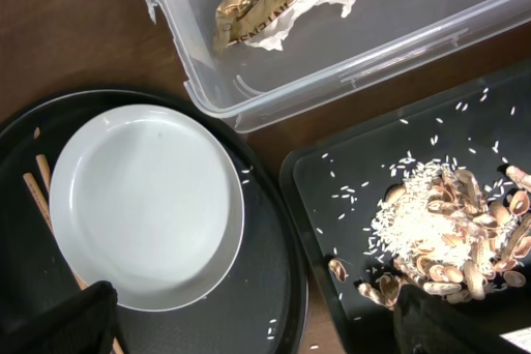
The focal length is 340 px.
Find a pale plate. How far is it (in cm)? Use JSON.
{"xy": [147, 193], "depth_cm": 31.6}
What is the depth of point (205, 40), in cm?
29.0
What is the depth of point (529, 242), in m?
0.271
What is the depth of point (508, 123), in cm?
26.9
